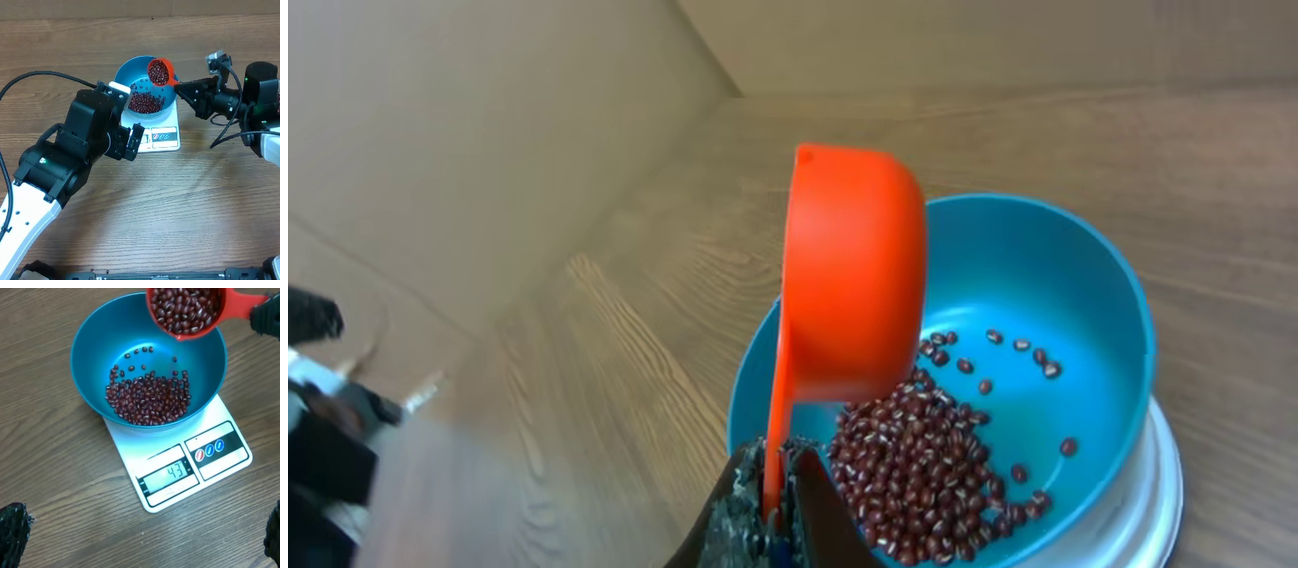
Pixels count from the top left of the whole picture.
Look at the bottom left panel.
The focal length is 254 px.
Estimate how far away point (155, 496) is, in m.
0.307
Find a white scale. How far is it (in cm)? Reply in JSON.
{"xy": [131, 443], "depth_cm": 32.2}
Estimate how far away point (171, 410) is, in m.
0.311
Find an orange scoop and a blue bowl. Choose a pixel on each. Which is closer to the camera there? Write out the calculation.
Orange scoop: at (186, 310), depth ≈ 19.1 cm
Blue bowl: at (89, 358), depth ≈ 30.1 cm
Compare the depths: 19.1 < 30.1
Answer: orange scoop
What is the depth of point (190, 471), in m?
0.315
